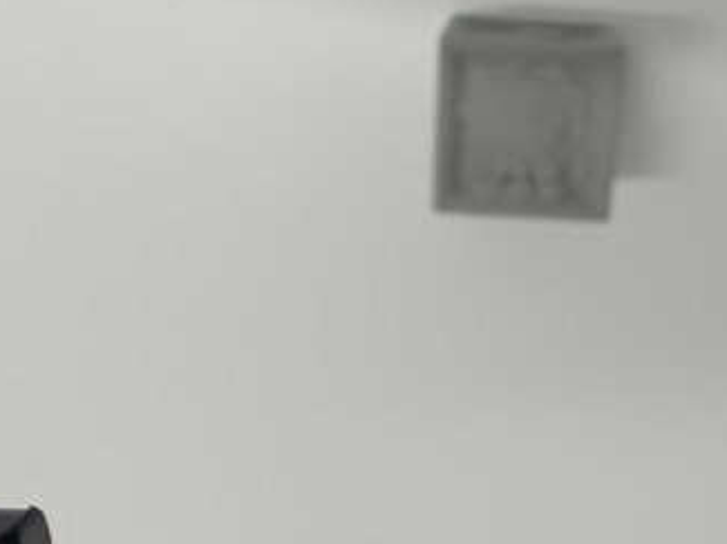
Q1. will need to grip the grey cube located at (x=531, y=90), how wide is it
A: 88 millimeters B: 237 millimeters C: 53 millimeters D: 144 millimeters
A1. C

